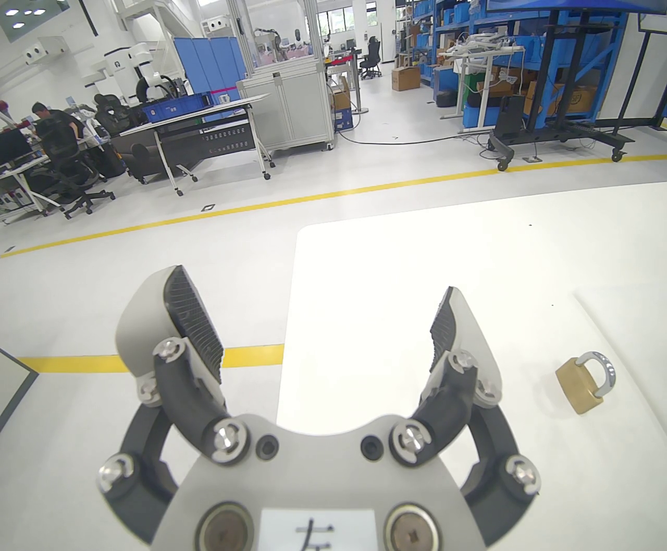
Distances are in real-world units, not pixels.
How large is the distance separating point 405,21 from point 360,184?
18.084 feet

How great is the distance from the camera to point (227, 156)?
12.363 feet

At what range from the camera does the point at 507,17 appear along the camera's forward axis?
243.9cm

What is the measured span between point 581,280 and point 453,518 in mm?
423

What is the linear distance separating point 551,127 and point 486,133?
66.3 cm

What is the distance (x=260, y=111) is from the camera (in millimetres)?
2905

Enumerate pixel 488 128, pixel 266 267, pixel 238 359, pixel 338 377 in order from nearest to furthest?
pixel 338 377 → pixel 238 359 → pixel 266 267 → pixel 488 128

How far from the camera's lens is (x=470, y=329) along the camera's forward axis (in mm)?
99

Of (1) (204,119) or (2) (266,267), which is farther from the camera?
(1) (204,119)

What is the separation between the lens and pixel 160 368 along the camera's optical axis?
0.251ft

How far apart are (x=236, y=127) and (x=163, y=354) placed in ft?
10.651

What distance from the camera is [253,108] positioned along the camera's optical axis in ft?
9.476

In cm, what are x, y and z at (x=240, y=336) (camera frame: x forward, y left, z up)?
(131.8, 44.3, -32.2)

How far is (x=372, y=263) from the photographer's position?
41.1 centimetres

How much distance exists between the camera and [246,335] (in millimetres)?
1315

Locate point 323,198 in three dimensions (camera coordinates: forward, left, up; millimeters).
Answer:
(2219, 3, 693)

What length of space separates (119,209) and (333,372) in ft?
12.625

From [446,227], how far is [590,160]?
2522mm

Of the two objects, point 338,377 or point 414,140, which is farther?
point 414,140

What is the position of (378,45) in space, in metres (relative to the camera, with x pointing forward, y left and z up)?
(5.259, -1.219, 5.115)

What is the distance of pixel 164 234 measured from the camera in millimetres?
2307

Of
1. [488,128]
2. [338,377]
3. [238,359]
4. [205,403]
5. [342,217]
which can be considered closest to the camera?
[205,403]

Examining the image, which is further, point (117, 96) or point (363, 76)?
point (363, 76)
